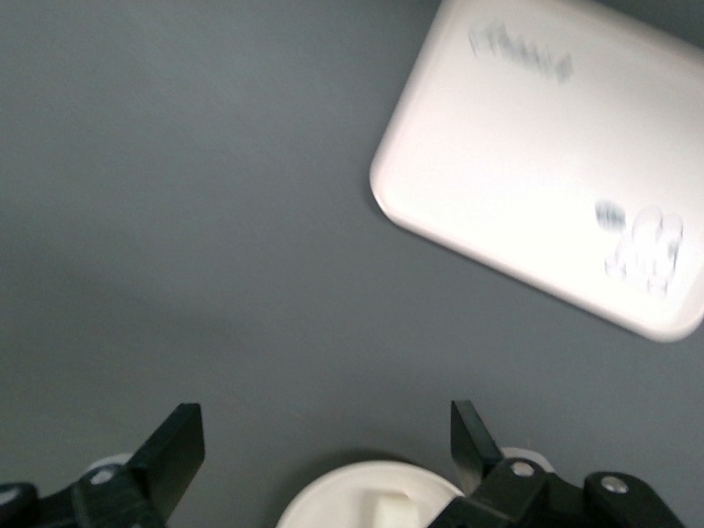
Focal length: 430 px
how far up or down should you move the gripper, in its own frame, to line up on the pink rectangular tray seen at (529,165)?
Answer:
0.132 m up
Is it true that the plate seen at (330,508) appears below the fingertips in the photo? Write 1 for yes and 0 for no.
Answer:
1
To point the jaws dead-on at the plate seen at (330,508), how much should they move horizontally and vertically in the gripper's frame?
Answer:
0.013 m left / 0.175 m down
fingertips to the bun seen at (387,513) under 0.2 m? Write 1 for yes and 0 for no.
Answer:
0
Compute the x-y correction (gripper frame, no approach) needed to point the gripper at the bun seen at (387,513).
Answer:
0.040 m right / 0.181 m down
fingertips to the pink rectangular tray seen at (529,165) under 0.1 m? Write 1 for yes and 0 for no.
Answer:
0
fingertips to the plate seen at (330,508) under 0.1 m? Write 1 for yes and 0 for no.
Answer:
0
